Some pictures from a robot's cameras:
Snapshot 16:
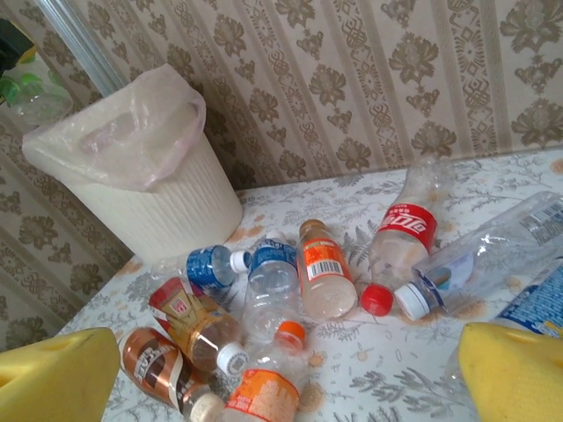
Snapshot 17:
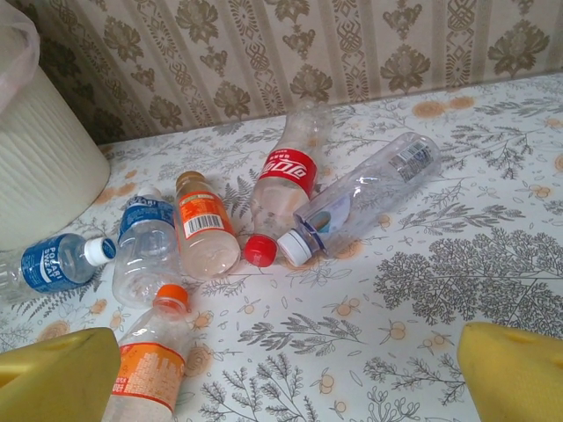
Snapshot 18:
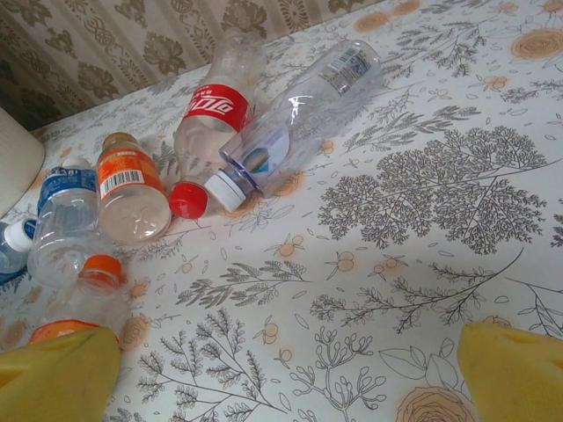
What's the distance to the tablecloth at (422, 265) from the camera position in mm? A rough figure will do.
214
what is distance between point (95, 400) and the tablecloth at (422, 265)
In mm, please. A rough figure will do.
187
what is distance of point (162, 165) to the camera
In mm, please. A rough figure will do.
391
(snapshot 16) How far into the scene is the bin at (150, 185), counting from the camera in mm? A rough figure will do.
508
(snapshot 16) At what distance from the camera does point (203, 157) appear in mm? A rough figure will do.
584
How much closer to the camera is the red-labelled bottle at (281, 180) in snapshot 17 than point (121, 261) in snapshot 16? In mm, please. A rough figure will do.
453
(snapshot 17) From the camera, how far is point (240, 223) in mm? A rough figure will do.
409
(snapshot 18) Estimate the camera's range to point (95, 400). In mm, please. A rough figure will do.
83
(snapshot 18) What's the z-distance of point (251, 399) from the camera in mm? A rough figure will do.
207
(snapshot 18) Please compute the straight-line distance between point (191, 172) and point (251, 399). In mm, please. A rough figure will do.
180
